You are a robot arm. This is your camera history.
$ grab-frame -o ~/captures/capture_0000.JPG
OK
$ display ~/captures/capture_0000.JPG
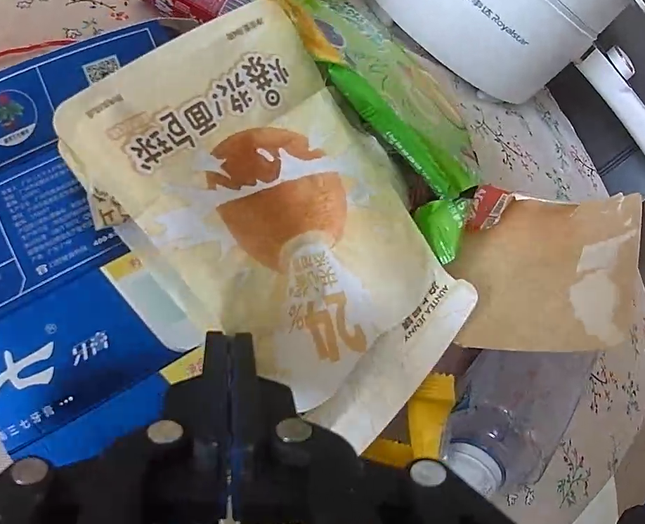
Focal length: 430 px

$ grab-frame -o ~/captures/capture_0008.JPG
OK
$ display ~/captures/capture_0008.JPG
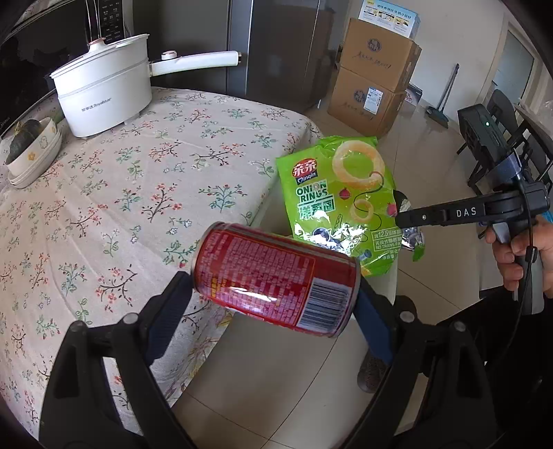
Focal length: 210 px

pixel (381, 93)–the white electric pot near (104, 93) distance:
105.1 centimetres
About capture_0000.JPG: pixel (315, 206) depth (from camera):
14.1 centimetres
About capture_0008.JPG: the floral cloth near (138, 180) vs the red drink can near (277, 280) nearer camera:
the red drink can
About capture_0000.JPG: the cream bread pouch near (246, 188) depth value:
13.0 centimetres
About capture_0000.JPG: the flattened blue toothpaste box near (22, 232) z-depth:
11.6 centimetres
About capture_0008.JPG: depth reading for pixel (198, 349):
23.2 centimetres
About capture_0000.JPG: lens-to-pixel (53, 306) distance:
11.2 centimetres
